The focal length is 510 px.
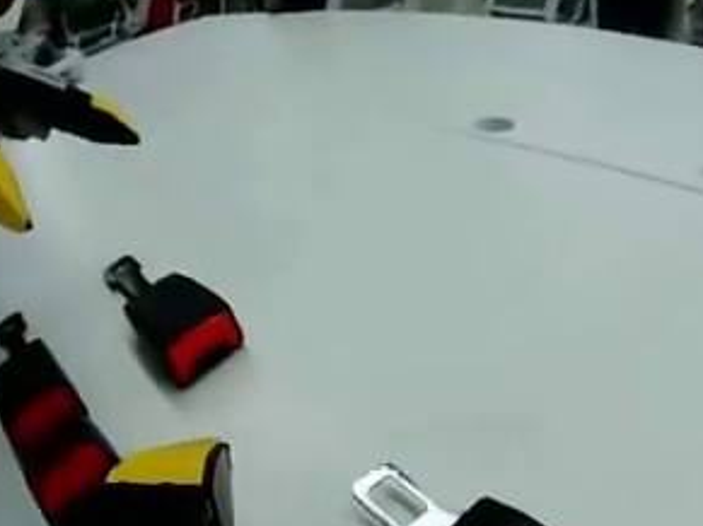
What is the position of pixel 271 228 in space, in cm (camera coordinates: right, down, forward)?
(-6.1, -2.6, 38.6)

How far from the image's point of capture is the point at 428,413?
22.4 cm

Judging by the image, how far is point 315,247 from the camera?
355 mm

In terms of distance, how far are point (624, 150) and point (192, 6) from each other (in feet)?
16.689

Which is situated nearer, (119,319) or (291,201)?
(119,319)

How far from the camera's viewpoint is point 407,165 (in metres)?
0.441

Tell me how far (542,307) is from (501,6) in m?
2.607

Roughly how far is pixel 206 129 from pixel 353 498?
0.534 metres

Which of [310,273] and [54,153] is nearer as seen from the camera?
[310,273]

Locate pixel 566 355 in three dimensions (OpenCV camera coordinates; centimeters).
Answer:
(10.5, 4.8, 23.5)

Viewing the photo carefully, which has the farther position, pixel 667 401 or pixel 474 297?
pixel 474 297

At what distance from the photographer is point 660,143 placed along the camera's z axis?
1.356 feet

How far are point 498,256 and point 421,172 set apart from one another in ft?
0.459

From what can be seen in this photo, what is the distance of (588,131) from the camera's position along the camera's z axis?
45.6cm

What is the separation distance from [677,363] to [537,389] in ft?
0.245

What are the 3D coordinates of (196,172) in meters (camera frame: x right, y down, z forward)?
(-0.161, -0.089, 0.504)

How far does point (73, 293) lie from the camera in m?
0.358

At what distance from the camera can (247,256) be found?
35.9cm

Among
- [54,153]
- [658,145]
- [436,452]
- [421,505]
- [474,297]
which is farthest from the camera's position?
[54,153]

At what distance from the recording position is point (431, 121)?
0.524 metres

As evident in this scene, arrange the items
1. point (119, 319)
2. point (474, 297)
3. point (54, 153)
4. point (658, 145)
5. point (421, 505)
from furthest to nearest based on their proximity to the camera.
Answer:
point (54, 153) → point (658, 145) → point (119, 319) → point (474, 297) → point (421, 505)

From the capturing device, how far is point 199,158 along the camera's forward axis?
0.540 meters

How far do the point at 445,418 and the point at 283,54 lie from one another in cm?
89.7
